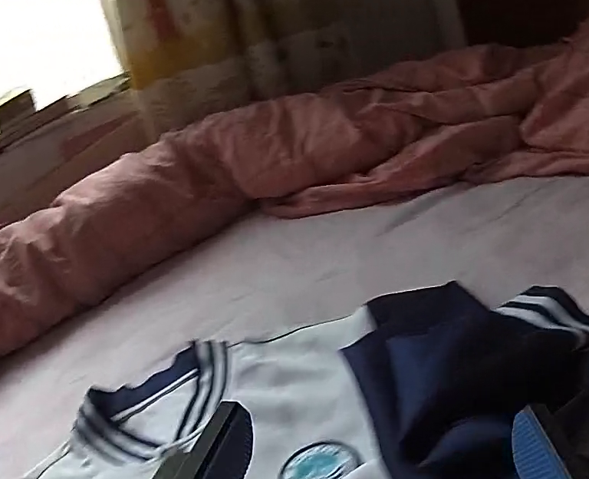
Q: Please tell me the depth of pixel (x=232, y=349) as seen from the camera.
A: Around 44.6 cm.
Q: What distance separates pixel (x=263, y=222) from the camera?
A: Maybe 84.1 cm.
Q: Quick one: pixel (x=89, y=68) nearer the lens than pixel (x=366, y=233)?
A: no
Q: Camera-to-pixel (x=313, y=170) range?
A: Looks like 80.7 cm.
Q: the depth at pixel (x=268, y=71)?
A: 106.5 cm.
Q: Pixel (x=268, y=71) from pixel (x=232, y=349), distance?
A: About 79.5 cm, straight-line.
